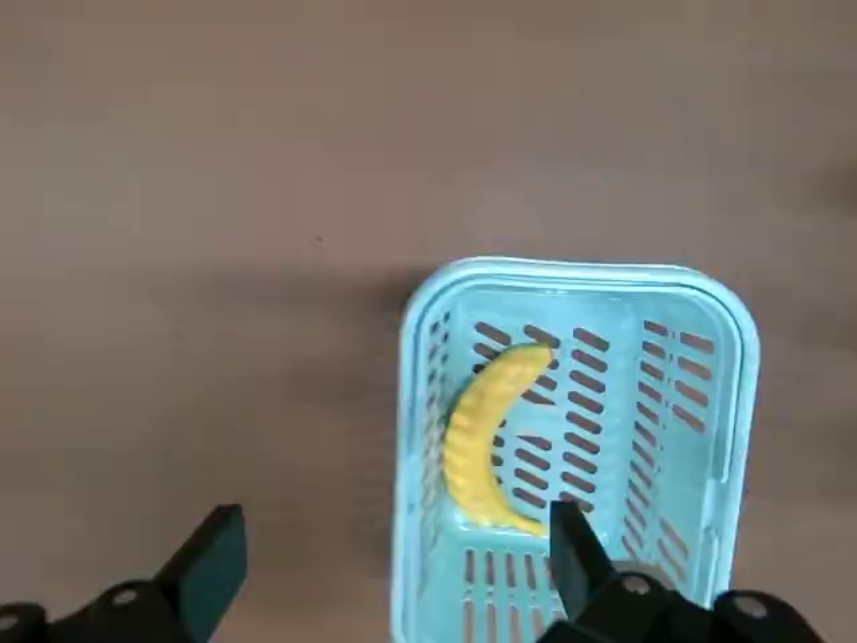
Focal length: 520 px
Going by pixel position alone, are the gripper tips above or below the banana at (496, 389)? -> In the photo, the gripper tips are below the banana at (496, 389).
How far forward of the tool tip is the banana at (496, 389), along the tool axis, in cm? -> 26.9 cm along the approach axis.
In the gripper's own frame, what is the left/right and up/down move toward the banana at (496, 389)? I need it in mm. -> The sideways and vertical offset from the gripper's axis to the banana at (496, 389) is 62 mm to the right and 30 mm down.
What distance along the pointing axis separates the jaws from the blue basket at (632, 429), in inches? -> Approximately 10.1 in.
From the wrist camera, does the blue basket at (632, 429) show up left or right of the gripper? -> Right for the blue basket at (632, 429).
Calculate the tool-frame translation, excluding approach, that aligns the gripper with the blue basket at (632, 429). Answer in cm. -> You'd move 17.1 cm to the right and 6.1 cm down.
